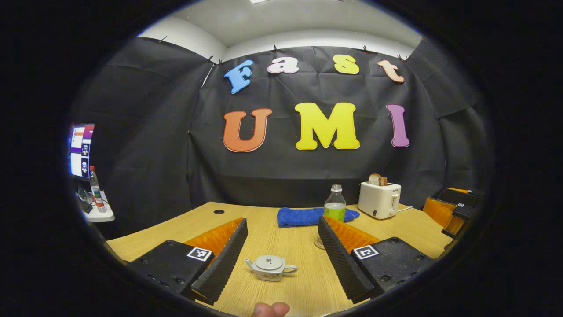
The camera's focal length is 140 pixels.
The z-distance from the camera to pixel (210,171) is 0.776 m.
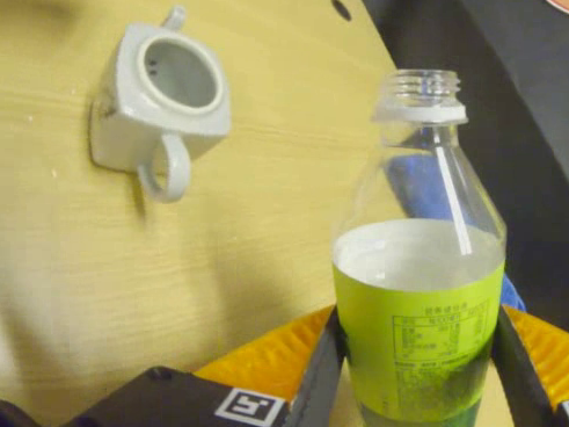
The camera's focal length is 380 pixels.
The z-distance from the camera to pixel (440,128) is 0.104 m.
